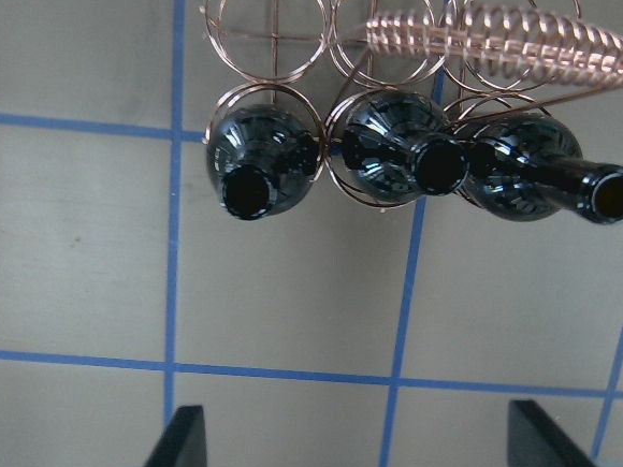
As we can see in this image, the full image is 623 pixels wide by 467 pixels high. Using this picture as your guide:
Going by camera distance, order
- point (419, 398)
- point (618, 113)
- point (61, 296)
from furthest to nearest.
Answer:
1. point (419, 398)
2. point (61, 296)
3. point (618, 113)

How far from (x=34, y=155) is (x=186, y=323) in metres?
0.217

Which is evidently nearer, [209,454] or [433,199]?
[433,199]

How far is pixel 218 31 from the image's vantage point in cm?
44.2

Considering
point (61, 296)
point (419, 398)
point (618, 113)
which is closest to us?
point (618, 113)

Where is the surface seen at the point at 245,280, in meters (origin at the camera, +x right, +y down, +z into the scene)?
(-0.067, 0.048, 0.503)

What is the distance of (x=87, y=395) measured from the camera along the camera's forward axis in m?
0.532

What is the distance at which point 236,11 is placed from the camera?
44.0cm

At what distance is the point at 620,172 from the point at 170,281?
0.412 meters

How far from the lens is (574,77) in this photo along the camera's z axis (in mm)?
194

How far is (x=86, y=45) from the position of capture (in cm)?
44.5

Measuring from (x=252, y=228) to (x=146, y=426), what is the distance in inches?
9.92

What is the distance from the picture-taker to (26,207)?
0.481 m

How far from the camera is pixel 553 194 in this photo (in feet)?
0.773

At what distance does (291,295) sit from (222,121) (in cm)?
23.6

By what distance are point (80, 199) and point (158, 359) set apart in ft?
0.594

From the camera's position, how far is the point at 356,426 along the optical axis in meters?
0.547

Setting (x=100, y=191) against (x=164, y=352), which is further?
(x=164, y=352)

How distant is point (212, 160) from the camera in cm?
31.5

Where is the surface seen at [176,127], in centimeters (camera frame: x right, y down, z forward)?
(-12.6, -9.9, 46.4)

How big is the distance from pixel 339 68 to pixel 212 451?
0.426m

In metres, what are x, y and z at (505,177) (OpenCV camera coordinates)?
(0.111, -0.032, 0.282)
